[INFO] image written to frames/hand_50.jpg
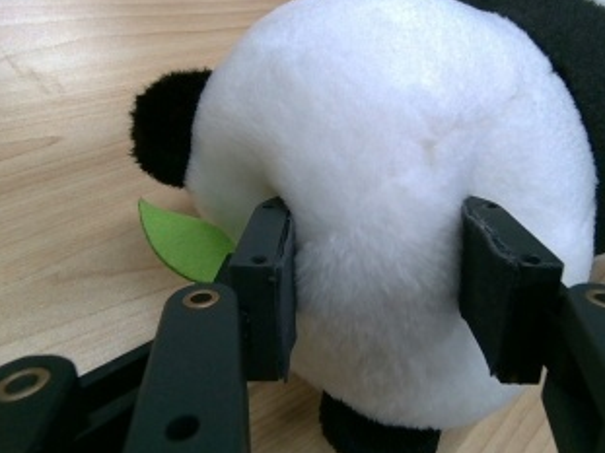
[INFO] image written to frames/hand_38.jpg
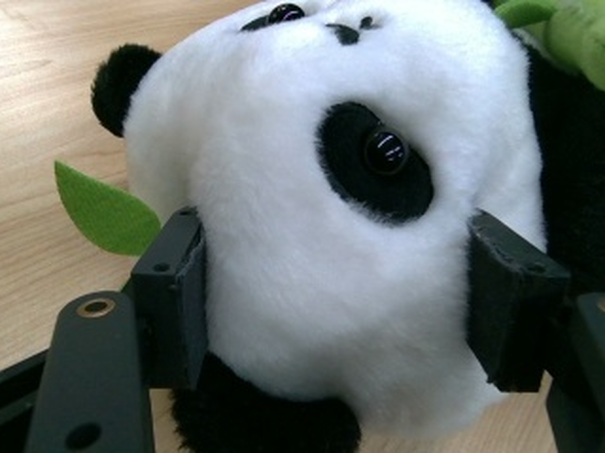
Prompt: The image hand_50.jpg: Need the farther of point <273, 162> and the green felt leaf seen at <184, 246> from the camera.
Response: green felt leaf seen at <184, 246>

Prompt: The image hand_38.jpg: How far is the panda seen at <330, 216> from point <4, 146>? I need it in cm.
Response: 15.3

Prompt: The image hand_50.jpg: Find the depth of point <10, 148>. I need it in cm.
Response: 16.7

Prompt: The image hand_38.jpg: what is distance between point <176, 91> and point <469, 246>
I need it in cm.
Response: 7.0

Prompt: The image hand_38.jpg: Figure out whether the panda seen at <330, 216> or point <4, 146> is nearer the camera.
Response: panda seen at <330, 216>

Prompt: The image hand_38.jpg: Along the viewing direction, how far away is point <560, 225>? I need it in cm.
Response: 9.5

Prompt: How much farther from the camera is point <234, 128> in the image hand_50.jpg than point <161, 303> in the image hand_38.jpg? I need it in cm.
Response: 3.2

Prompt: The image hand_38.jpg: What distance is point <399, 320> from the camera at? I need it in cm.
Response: 7.7

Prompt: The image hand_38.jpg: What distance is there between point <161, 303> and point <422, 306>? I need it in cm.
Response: 4.7

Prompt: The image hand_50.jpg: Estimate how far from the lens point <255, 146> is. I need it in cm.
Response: 9.6

